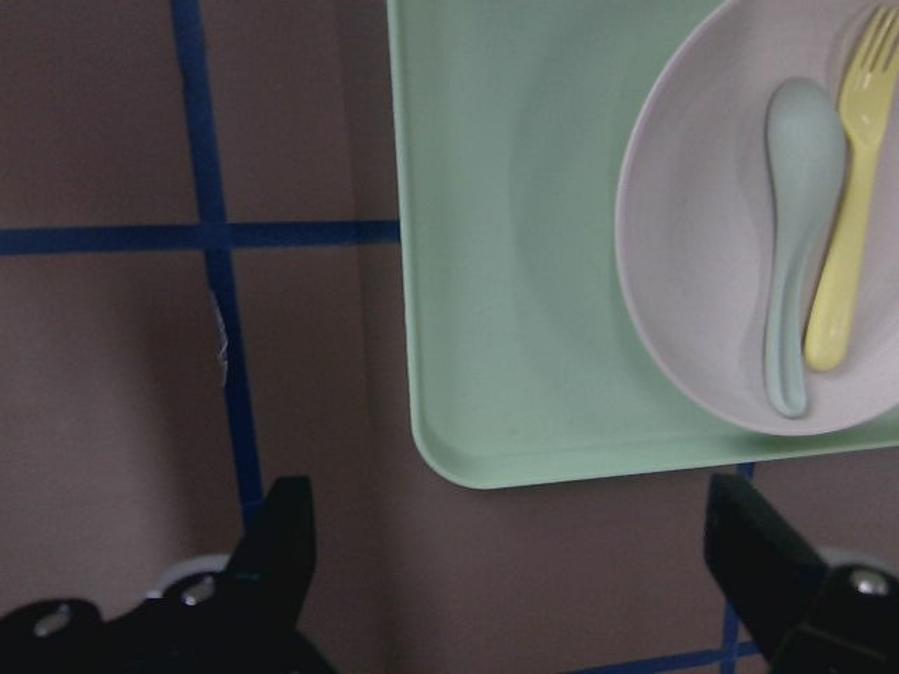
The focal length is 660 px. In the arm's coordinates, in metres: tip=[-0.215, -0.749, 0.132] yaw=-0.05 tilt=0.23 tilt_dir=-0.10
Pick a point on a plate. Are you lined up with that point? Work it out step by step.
Plate: pixel (694, 218)
Going straight down, the gripper lands at: (427, 364)
Gap right in the picture ≈ 0.118 m
Gap up in the picture ≈ 0.059 m
Picture right, in the arm's axes = (cos(yaw), sin(yaw)) = (cos(-0.05), sin(-0.05)) = (0.999, -0.050)
Picture up, in the arm's axes = (-sin(yaw), cos(yaw)) = (0.050, 0.999)
Move = gap right · picture right + gap up · picture up = 0.118 · (0.999, -0.050) + 0.059 · (0.050, 0.999) = (0.121, 0.053) m
New position = tip + move = (-0.215, -0.749) + (0.121, 0.053) = (-0.094, -0.696) m
Length of the move = √(0.121² + 0.053²) = 0.132 m
Lined up (within 0.02 m)? 0.132 ≥ 0.02, so no
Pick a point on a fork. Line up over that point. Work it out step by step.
Fork: pixel (868, 83)
Going straight down, the gripper lands at: (427, 364)
Gap right in the picture ≈ 0.196 m
Gap up in the picture ≈ 0.115 m
Picture right, in the arm's axes = (cos(yaw), sin(yaw)) = (cos(-0.05), sin(-0.05)) = (0.999, -0.050)
Picture up, in the arm's axes = (-sin(yaw), cos(yaw)) = (0.050, 0.999)
Move = gap right · picture right + gap up · picture up = 0.196 · (0.999, -0.050) + 0.115 · (0.050, 0.999) = (0.202, 0.105) m
New position = tip + move = (-0.215, -0.749) + (0.202, 0.105) = (-0.013, -0.644) m
Length of the move = √(0.202² + 0.105²) = 0.228 m
Lined up before moving (within 0.02 m)? 0.228 ≥ 0.02, so no
